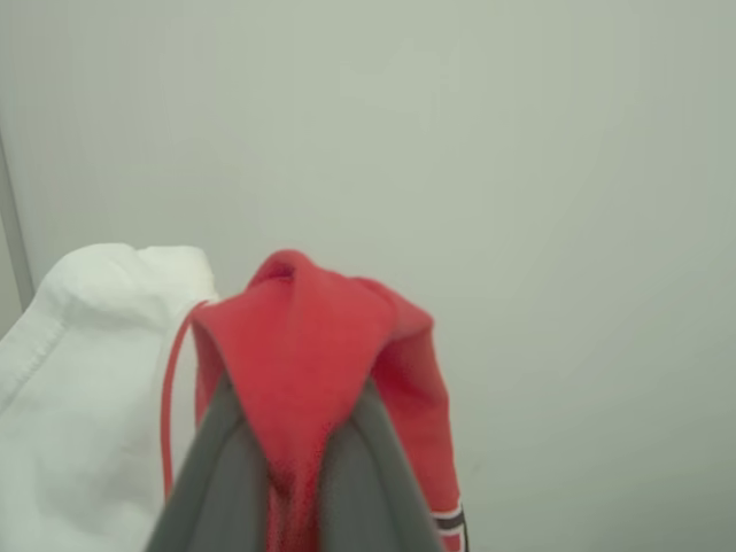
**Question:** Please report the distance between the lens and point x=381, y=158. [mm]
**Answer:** 665 millimetres

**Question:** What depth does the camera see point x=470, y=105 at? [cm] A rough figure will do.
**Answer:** 62 centimetres

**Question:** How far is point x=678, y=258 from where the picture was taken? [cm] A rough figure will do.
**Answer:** 61 centimetres

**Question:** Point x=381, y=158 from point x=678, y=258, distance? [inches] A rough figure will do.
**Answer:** 12 inches

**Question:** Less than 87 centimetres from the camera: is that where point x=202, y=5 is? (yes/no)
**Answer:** Yes

